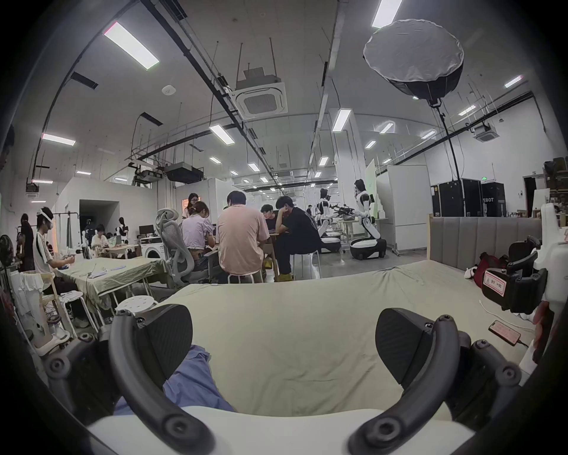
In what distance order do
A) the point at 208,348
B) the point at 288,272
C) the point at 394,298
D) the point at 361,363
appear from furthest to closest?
the point at 288,272, the point at 394,298, the point at 208,348, the point at 361,363

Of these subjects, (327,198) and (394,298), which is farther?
(327,198)

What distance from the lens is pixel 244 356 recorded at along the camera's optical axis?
447 mm

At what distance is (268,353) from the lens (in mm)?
464

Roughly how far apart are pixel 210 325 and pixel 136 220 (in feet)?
21.533

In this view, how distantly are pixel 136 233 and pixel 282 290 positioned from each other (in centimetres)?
649.9

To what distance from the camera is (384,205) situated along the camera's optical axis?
3279 mm

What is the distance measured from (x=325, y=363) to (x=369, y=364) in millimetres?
133

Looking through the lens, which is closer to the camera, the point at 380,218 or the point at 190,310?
the point at 190,310

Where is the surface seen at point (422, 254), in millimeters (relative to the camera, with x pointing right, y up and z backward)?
(2642, -492, -2490)

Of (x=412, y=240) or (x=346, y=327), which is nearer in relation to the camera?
(x=346, y=327)

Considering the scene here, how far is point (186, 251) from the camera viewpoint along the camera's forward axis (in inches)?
59.19

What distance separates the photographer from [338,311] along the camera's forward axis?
69.2 cm

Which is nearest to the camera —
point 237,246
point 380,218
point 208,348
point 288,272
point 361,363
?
point 361,363

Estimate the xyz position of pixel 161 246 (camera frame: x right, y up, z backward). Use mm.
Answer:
(-1829, -278, -2076)

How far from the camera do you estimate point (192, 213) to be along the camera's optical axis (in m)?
1.874

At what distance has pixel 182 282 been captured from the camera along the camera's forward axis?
151.3 centimetres

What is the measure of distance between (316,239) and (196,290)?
150.1 cm

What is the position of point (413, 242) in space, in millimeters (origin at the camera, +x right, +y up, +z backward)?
(2632, -297, -2787)

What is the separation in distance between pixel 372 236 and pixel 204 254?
293.3 cm

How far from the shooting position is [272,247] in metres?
2.033

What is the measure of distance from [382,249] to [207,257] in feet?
9.571

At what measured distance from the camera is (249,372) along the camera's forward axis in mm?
373
